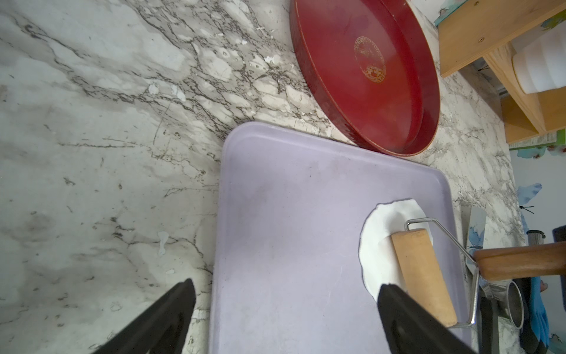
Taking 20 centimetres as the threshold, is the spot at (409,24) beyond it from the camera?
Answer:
yep
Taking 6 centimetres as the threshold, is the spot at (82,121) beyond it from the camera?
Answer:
yep
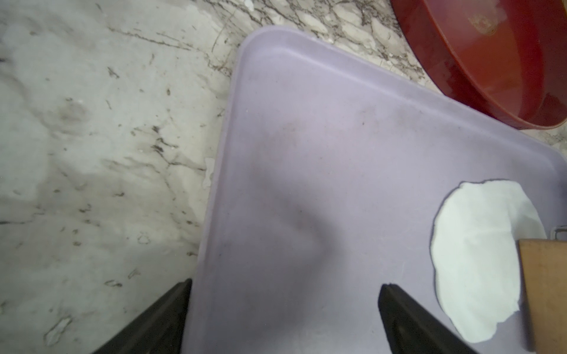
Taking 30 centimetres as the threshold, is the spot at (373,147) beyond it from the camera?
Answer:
nope
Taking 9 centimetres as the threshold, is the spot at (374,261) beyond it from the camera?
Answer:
yep
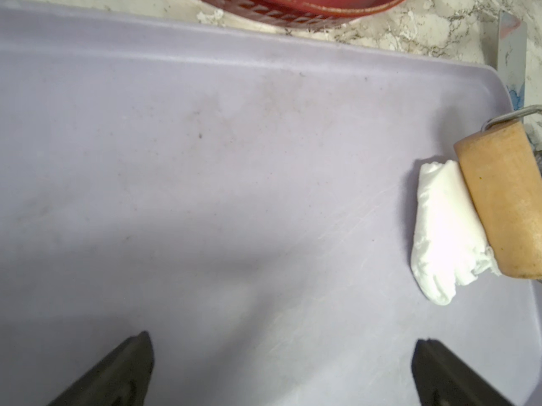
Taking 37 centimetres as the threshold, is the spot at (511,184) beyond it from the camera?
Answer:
nope
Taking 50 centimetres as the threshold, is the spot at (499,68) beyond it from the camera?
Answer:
nope
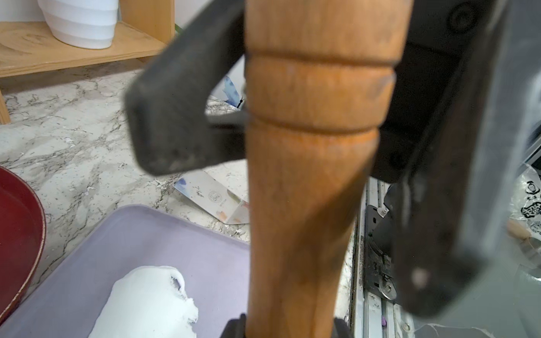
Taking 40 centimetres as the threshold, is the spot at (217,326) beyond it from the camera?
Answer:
nope
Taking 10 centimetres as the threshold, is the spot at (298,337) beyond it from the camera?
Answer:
nope
